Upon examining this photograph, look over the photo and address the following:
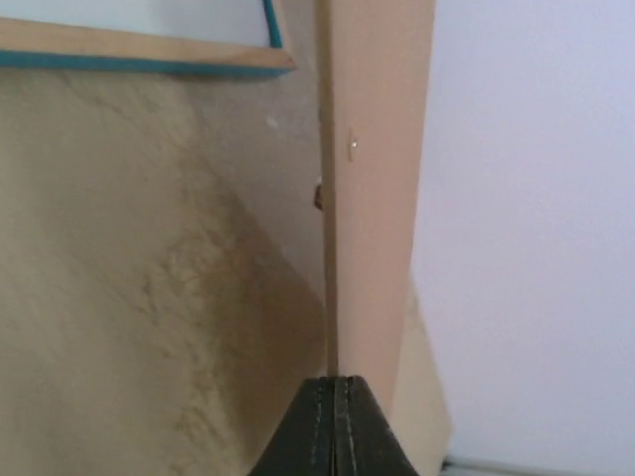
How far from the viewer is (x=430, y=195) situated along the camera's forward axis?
0.535 metres

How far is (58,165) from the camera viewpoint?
22.6 cm

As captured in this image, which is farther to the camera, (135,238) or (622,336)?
(622,336)

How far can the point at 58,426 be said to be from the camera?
0.211 metres

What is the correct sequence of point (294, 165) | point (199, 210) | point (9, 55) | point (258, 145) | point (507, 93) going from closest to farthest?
point (9, 55)
point (199, 210)
point (258, 145)
point (294, 165)
point (507, 93)

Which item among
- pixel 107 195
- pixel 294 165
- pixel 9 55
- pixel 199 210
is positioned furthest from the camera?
pixel 294 165

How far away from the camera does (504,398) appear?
58.9 cm

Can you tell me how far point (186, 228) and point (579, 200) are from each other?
15.41 inches

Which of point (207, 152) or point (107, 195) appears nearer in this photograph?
point (107, 195)

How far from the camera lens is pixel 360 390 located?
8.4cm

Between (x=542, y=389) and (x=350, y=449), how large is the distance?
58.3cm

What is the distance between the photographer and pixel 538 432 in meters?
0.582

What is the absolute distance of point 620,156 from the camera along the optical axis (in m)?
0.427

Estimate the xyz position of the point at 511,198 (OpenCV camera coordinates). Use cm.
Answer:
(21.2, -4.3, 49.1)

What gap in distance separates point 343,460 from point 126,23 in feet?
0.917

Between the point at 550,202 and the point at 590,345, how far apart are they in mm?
178

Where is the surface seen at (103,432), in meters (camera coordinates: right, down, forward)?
(-0.107, 0.097, 0.227)

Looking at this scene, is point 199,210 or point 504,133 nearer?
point 199,210

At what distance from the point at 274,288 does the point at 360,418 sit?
0.284 meters

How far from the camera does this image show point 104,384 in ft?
0.760

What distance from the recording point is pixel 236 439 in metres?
0.300

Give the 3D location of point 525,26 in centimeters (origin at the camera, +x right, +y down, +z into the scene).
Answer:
(19.7, -20.1, 42.6)

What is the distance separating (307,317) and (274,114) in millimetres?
171
